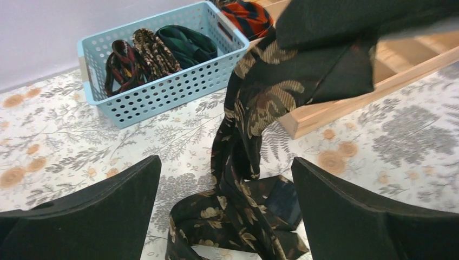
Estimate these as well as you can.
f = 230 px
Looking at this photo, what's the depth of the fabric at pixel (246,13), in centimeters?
53.4 centimeters

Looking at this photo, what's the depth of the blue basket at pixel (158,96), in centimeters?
41.3 centimeters

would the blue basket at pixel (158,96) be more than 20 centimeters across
yes

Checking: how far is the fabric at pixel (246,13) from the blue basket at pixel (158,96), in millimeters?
292 millimeters

